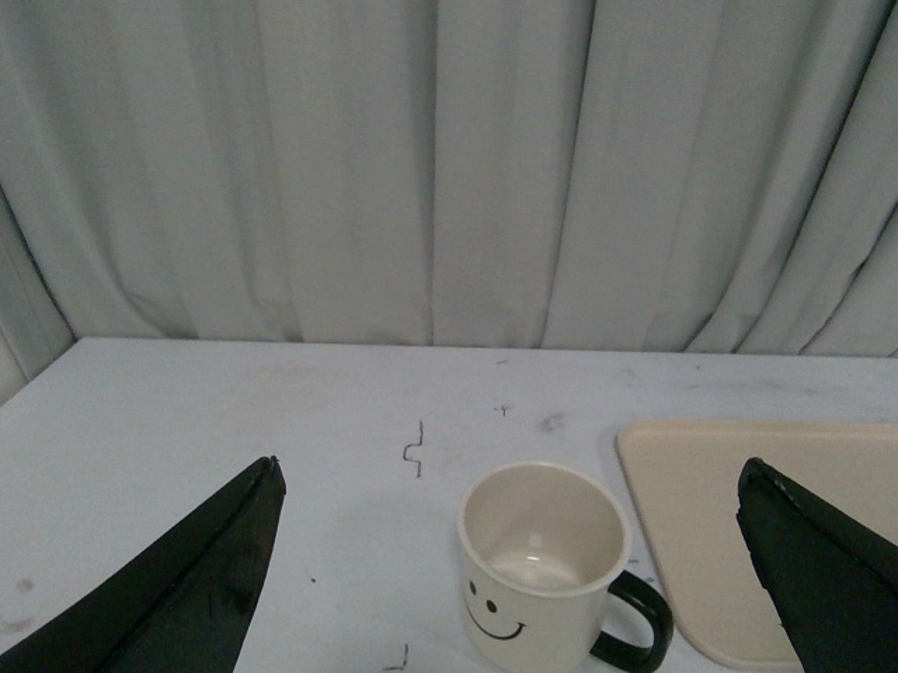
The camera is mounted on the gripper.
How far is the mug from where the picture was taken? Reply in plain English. The camera is 37.8 centimetres from the mug.
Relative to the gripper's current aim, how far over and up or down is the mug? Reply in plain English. Move the gripper 5.6 centimetres right and 23.0 centimetres down.
